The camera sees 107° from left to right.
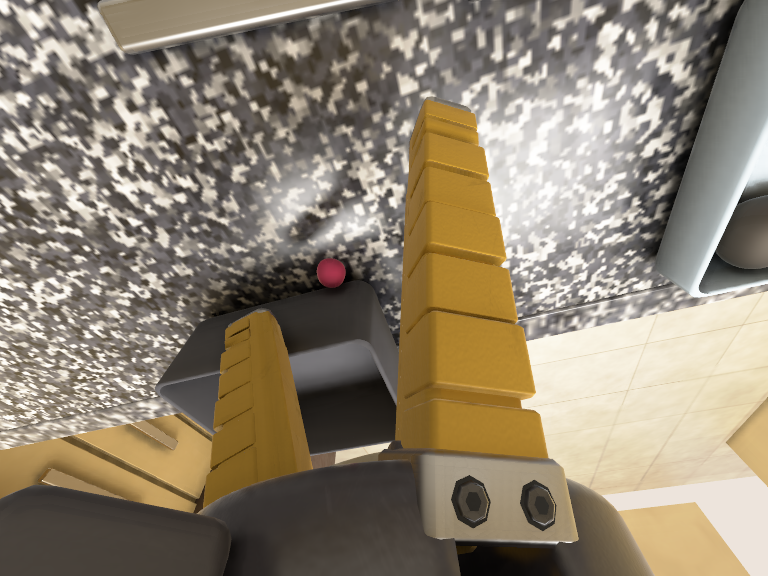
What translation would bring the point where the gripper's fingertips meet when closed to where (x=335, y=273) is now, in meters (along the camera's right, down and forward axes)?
(-0.030, -0.008, 0.031)

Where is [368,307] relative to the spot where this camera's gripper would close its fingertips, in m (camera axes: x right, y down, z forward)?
(-0.010, 0.012, 0.023)

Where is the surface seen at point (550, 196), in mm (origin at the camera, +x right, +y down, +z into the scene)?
(94, -52, 161)

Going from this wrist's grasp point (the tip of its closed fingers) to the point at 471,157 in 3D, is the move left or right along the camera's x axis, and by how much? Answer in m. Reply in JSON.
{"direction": "right", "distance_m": 0.021}

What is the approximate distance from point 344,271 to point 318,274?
0.016 metres

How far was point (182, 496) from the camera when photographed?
1029 mm

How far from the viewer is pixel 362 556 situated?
0.030m

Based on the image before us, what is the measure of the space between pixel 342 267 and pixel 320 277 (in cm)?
1.5

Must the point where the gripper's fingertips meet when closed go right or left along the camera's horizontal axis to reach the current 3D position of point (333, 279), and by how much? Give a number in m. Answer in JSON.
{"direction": "left", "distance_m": 0.031}

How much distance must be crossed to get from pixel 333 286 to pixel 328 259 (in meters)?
0.017

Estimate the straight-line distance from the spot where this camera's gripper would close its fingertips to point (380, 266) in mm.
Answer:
47

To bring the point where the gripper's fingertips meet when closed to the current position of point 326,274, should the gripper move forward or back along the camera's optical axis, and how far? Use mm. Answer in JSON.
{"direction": "forward", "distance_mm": 29}

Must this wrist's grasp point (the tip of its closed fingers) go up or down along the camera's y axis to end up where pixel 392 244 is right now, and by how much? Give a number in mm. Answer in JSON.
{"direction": "up", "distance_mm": 26}

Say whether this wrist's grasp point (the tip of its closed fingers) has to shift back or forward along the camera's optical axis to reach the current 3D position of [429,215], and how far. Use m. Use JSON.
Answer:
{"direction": "back", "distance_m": 0.084}

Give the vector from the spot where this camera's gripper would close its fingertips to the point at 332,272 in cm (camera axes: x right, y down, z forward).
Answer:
(-3.2, -0.8, 3.0)

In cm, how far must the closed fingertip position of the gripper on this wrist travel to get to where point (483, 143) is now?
8.7

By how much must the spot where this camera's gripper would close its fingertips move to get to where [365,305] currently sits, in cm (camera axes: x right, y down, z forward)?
(-1.1, 1.1, 2.2)

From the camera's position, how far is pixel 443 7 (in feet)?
0.373

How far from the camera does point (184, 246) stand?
6.85 inches

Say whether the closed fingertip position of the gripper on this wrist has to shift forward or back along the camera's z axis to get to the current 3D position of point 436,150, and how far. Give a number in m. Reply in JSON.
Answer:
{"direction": "back", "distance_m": 0.071}
